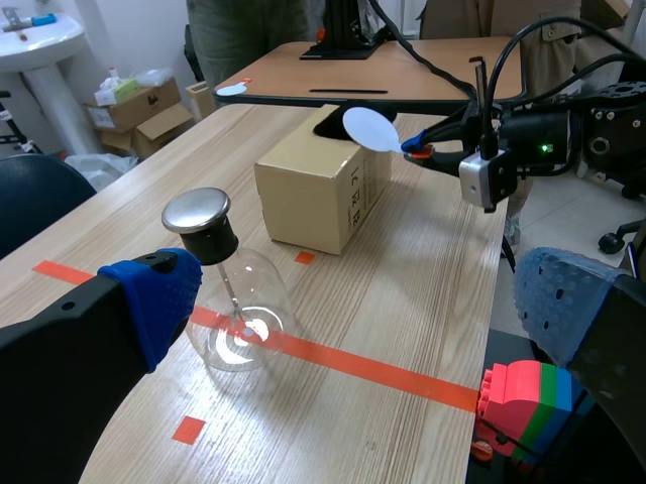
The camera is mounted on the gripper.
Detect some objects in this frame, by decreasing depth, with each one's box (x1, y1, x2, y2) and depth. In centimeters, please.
1. brown cardboard carton: [98, 131, 133, 156]; 218.1 cm
2. white plastic bag: [135, 68, 174, 88]; 217.0 cm
3. cardboard box: [86, 80, 181, 131]; 213.4 cm
4. cardboard box: [100, 104, 195, 159]; 210.4 cm
5. cardboard box: [186, 82, 215, 122]; 199.0 cm
6. white plastic bag: [65, 154, 137, 192]; 197.0 cm
7. white sink: [0, 13, 85, 73]; 183.7 cm
8. black monitor stand: [300, 0, 394, 59]; 104.7 cm
9. dark chair: [0, 154, 96, 259]; 59.5 cm
10. cardboard box: [254, 106, 391, 254]; 41.0 cm
11. clear glass jar: [186, 248, 294, 371]; 32.1 cm
12. colorful toy block: [476, 361, 579, 463]; 26.2 cm

